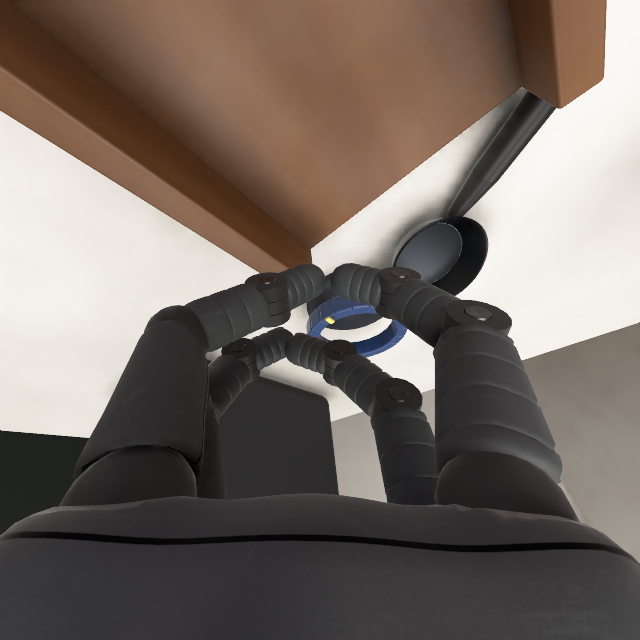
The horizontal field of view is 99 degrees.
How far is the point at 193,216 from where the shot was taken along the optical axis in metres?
0.17

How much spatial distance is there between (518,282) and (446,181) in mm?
211

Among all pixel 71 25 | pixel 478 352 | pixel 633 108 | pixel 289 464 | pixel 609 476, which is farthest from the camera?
pixel 609 476

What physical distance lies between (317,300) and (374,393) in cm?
23.5

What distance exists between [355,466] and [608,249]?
1098mm

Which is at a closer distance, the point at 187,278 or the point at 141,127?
the point at 141,127

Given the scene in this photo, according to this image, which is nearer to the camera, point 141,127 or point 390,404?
point 390,404

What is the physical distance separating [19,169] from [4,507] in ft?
7.34

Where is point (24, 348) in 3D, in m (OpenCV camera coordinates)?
(-0.414, 0.040, 0.378)

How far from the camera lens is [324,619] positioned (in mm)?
23

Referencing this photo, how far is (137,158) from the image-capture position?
0.14 m

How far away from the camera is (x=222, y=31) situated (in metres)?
0.14

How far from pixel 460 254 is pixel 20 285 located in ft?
1.55

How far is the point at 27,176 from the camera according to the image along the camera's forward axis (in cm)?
20.2

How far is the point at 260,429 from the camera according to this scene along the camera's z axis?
448 mm

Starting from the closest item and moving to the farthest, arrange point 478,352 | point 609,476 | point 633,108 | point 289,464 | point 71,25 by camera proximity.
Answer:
point 478,352 < point 71,25 < point 633,108 < point 289,464 < point 609,476

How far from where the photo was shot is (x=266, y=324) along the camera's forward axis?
0.327 feet

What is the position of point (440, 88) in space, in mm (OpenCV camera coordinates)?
(75, -143, 167)

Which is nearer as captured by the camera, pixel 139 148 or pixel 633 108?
pixel 139 148

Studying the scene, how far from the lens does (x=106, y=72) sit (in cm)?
14.7

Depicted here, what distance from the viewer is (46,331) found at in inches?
13.87

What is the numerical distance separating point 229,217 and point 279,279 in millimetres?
105

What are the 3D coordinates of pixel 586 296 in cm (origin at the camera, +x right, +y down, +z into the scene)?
(39.8, -3.5, 40.3)
